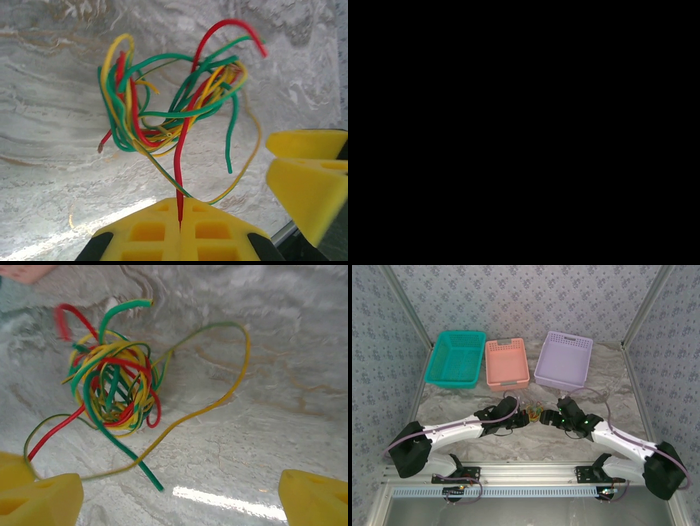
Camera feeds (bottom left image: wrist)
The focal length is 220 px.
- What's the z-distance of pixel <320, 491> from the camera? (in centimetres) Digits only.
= 7.0
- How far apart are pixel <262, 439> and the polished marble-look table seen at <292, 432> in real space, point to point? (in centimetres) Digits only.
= 1.9
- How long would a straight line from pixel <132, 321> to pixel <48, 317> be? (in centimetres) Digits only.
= 14.5
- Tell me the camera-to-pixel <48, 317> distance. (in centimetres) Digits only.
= 28.6
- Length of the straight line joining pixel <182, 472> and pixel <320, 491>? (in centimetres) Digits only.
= 12.2
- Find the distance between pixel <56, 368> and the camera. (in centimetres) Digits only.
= 27.6
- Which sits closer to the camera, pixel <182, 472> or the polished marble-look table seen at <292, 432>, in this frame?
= polished marble-look table seen at <292, 432>
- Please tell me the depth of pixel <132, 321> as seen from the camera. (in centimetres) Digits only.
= 21.2
